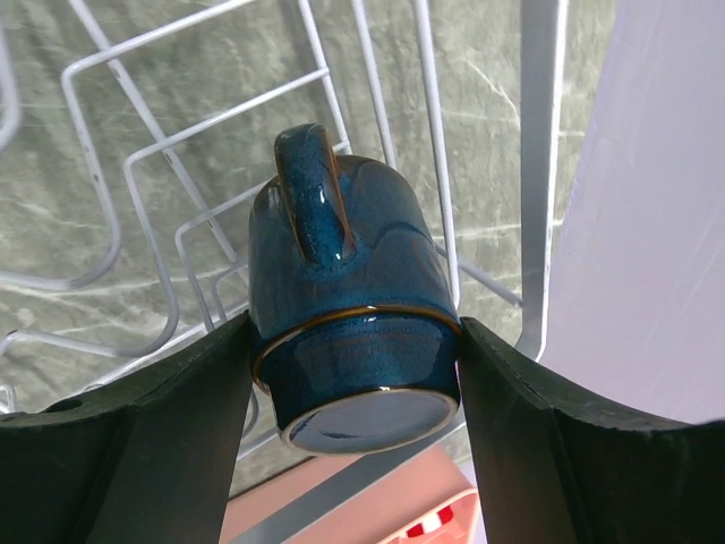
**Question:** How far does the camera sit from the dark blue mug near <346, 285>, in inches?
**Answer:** Approximately 4.5 in.

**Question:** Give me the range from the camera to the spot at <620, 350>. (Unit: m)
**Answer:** It's roughly 0.327 m from the lens.

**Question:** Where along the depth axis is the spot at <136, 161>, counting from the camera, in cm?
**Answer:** About 16.9 cm from the camera.

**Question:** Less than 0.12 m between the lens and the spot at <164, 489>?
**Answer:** yes

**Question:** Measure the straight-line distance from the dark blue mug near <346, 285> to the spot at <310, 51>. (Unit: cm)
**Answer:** My estimate is 11.0 cm.

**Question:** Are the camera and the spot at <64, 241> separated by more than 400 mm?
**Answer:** no

